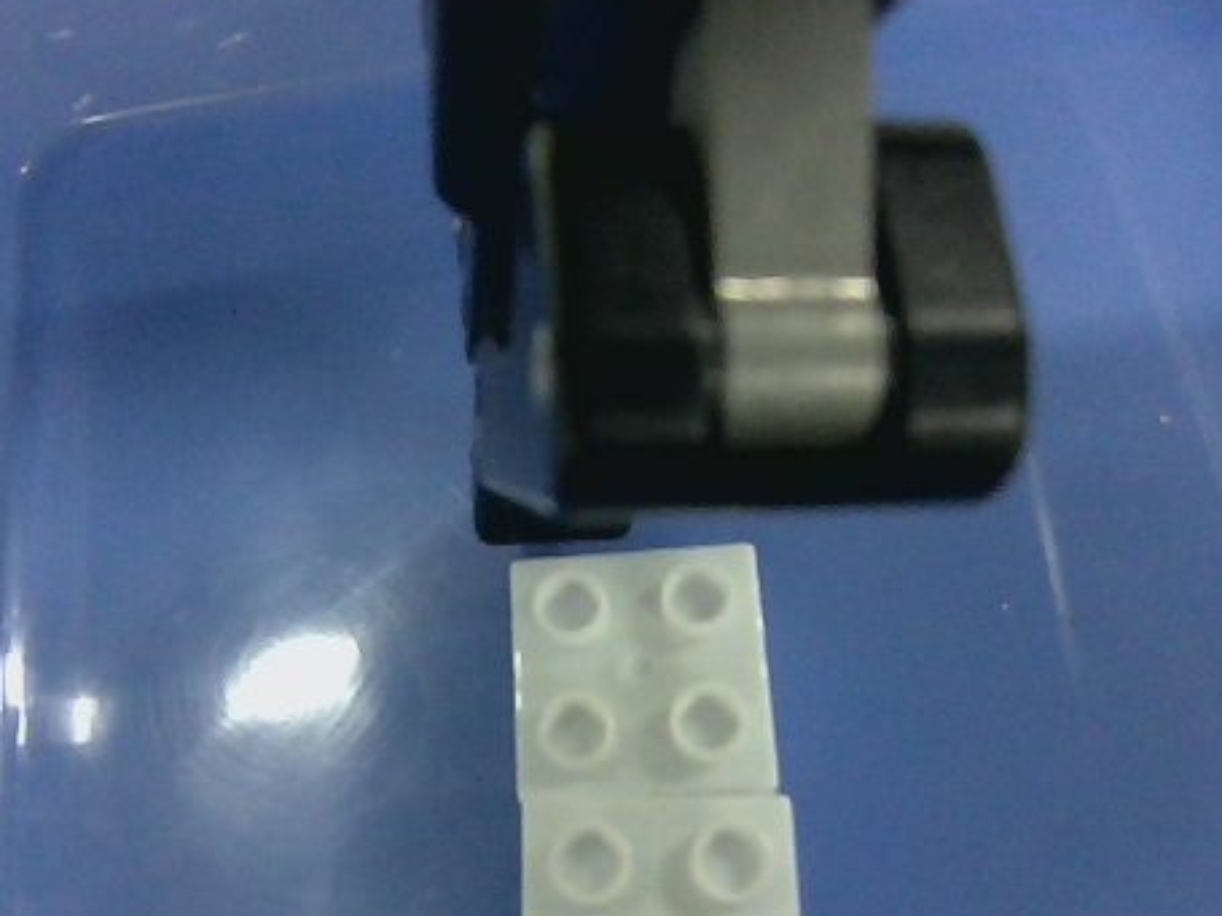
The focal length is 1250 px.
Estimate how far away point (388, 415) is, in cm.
19.5
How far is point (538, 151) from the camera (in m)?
0.068
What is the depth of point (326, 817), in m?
0.173
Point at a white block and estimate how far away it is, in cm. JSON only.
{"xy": [640, 646], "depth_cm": 15.4}
